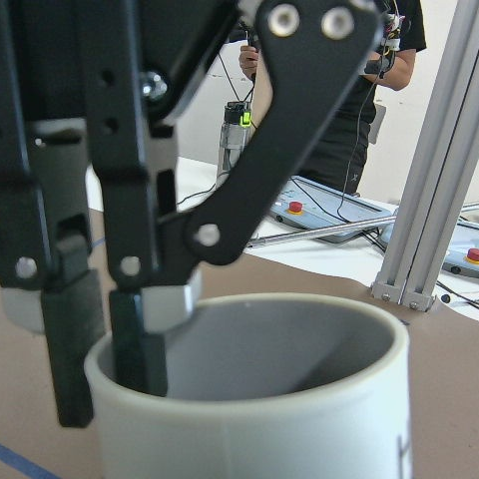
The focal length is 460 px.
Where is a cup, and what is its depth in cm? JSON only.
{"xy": [288, 383], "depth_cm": 15.8}
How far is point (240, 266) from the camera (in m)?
0.617
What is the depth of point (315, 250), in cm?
91.2
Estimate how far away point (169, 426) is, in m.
0.096
